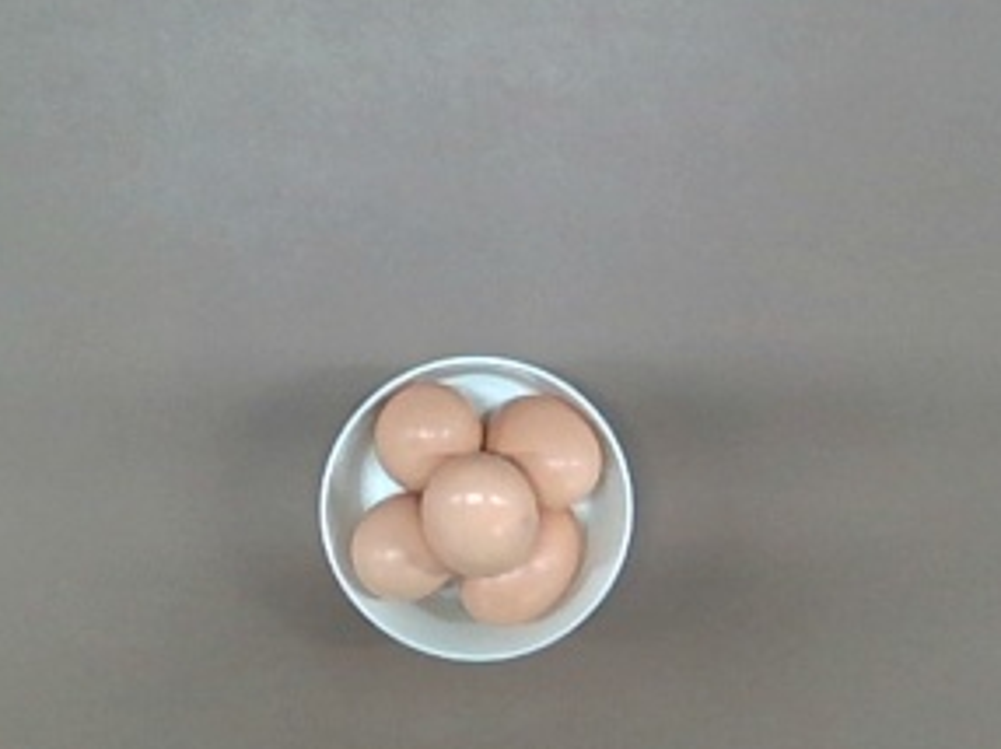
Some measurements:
Query: Would the bowl @ 428,624 take up more room on the table than the egg @ 477,509?
Result: yes
Query: Someone mistakenly called the bigger of these two the smaller one. Which did they call smaller, the egg @ 477,509 or the bowl @ 428,624?
Result: the bowl
